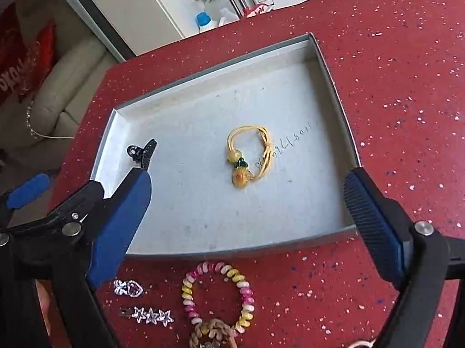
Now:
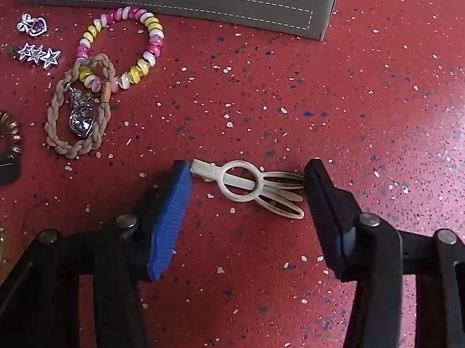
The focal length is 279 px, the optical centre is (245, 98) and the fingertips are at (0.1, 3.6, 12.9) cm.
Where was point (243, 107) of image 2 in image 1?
[332, 316]
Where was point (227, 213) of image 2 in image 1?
out of view
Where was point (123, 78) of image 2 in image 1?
[237, 327]
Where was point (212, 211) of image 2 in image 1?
out of view
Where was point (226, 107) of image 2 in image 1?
[320, 321]
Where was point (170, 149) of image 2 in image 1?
out of view
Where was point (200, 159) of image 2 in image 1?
out of view
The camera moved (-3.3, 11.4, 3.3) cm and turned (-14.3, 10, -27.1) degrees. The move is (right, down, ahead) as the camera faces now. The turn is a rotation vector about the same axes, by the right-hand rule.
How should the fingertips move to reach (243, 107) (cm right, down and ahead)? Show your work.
Match in image 1: (332, 316)
Lens distortion: too large to triangulate
Estimated depth ≈ 14.8 cm
Right of the camera = (x − centre x) × depth / focal length = (243 − 245) × 14.8 / 279 = -0.1 cm
Down from the camera = (y − centre y) × depth / focal length = (107 − 98) × 14.8 / 279 = 0.5 cm
From the fingertips = (right, down, depth) − fingertips = (-0.1, 0.5, 14.8) − (0.1, 3.6, 12.9) = (-0.2, -3.1, 1.9) cm
Is that point where the fingertips would close? no
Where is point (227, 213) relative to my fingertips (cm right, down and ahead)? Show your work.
Match in image 1: out of view, so can't triangulate
Estimated depth ≈ 11.9 cm
Right of the camera ≈ -0.8 cm
Down from the camera ≈ 5.3 cm
From the fingertips = (right, down, depth) − fingertips = (-0.8, 5.3, 11.9) − (0.1, 3.6, 12.9) = (-0.9, 1.7, -1.0) cm
Is that point where the fingertips would close? maybe
